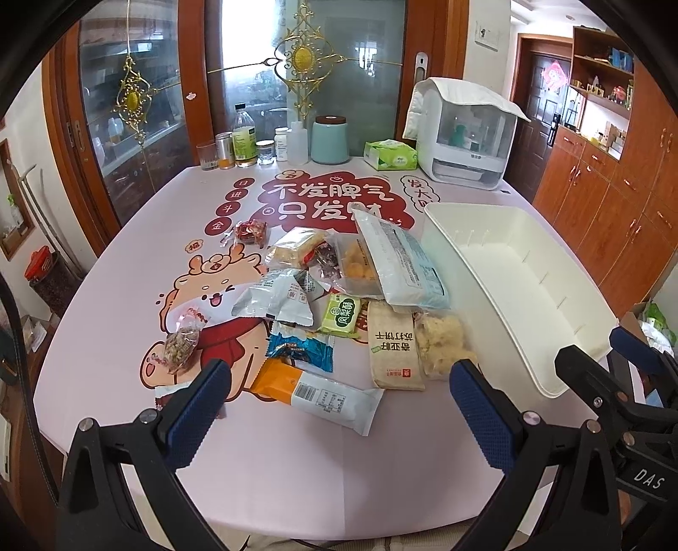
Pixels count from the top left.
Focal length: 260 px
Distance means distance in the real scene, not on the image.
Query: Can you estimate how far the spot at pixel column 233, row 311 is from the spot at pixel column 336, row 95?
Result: 72.2cm.
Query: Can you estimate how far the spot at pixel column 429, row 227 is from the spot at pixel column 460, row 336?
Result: 17.0cm.
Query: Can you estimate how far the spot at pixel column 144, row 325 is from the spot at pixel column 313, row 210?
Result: 37.6cm.
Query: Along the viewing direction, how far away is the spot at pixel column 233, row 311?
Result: 27.5cm.
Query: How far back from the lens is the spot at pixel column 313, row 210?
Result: 50.9cm.
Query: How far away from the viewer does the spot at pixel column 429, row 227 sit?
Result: 36.5cm.
